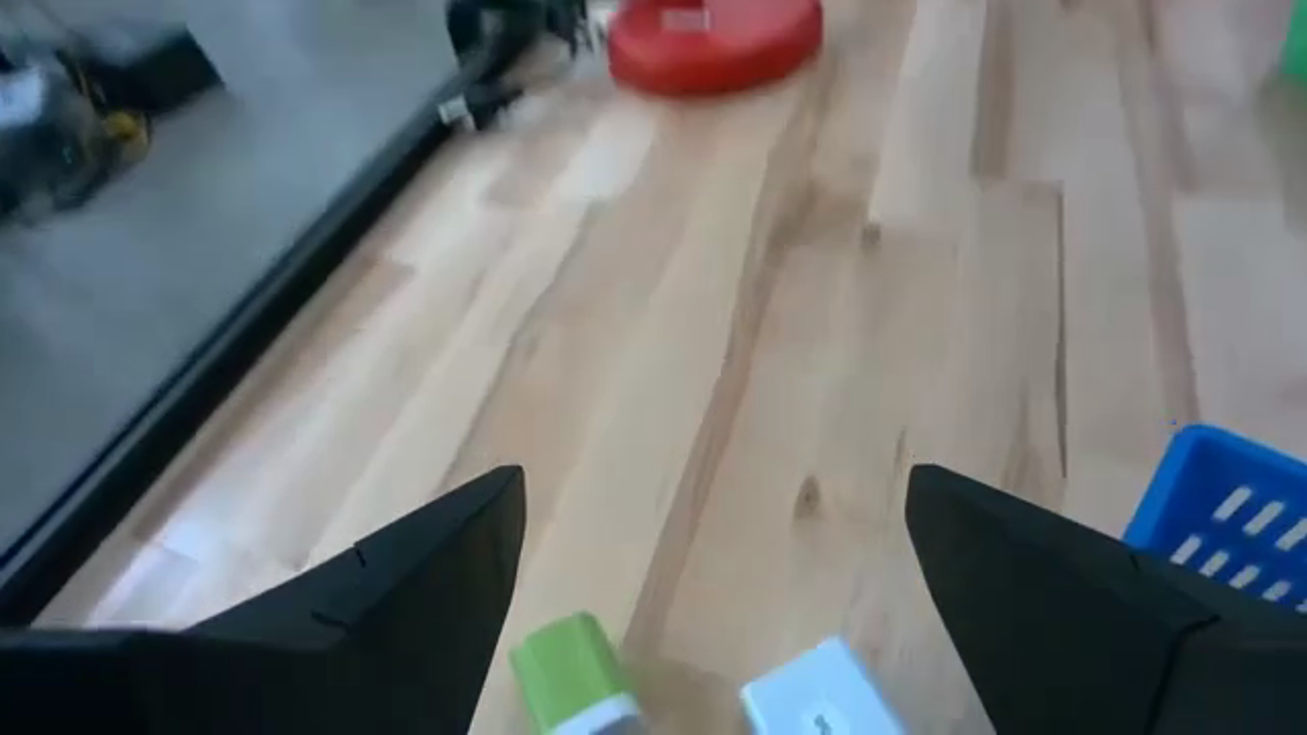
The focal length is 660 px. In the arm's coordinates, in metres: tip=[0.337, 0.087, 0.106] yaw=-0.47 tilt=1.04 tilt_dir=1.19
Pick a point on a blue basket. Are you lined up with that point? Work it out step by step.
Blue basket: at (1218, 519)
Going straight down, the gripper lands at: (755, 683)
Error right in the image ≈ 0.133 m
Error up in the image ≈ 0.028 m
Image right, in the arm's axes = (cos(yaw), sin(yaw)) = (cos(-0.47), sin(-0.47)) = (0.892, -0.453)
Image up, in the arm's axes = (-sin(yaw), cos(yaw)) = (0.453, 0.892)
Move = error right × image right + error up × image up = 0.133 × (0.892, -0.453) + 0.028 × (0.453, 0.892) = (0.131, -0.035) m
New position = tip + move = (0.337, 0.087) + (0.131, -0.035) = (0.468, 0.052) m
Length of the move = √(0.131² + (-0.035)²) = 0.136 m
Lined up (within 0.02 m)? 0.136 ≥ 0.02, so no
